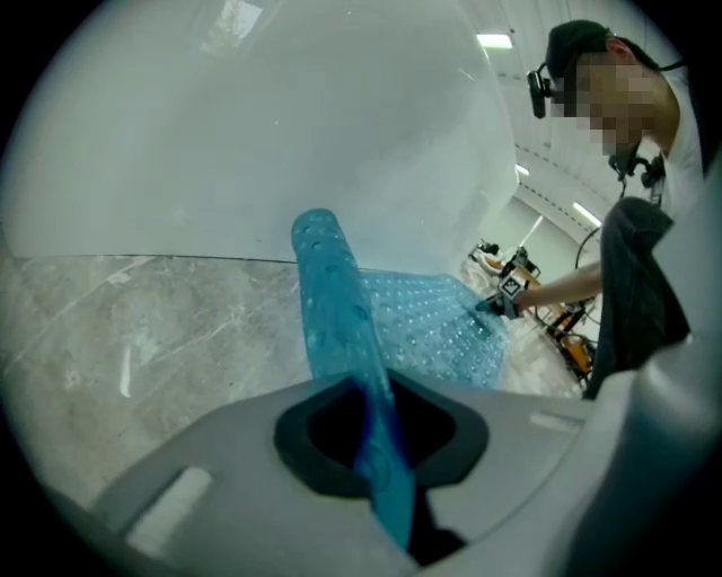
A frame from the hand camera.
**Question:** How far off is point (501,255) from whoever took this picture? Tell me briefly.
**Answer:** From the viewpoint of this photo, point (501,255) is 5.89 meters away.

